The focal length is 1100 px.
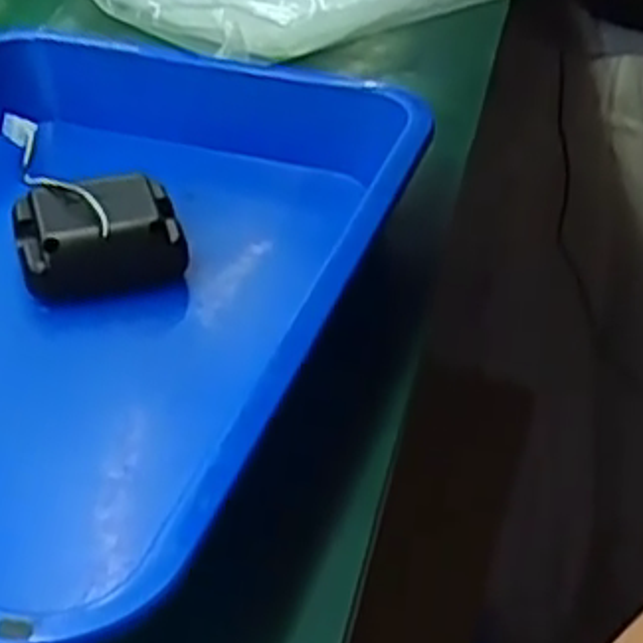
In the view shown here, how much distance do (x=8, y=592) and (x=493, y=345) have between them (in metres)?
0.79

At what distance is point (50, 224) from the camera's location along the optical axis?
1.585 feet

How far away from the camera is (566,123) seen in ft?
2.89

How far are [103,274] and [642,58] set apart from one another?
2.113 feet

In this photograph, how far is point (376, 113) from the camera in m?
0.57

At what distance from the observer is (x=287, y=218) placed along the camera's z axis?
0.55 metres

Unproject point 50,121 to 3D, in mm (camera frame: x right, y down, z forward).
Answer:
(-152, -112, 619)

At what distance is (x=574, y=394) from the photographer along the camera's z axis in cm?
113.4

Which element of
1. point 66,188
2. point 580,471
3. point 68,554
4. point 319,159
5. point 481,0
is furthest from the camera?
point 580,471

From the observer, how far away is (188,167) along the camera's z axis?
1.928 feet

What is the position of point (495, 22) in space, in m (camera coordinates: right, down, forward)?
(0.120, -0.206, 0.766)

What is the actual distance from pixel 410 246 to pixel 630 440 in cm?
65.5

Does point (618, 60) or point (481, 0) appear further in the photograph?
point (618, 60)

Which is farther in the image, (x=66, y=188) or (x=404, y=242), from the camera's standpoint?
(x=404, y=242)

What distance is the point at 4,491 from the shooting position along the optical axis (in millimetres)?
402

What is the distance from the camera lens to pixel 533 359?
43.82 inches

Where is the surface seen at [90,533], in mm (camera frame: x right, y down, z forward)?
(-80, 74, 382)

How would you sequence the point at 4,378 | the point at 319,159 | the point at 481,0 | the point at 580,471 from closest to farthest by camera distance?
the point at 4,378 → the point at 319,159 → the point at 481,0 → the point at 580,471

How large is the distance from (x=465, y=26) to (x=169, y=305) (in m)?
0.38

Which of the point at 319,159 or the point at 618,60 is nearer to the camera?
the point at 319,159

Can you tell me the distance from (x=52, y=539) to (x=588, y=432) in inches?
33.89

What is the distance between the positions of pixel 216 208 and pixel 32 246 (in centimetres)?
11.2

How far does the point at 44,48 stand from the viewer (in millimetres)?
612
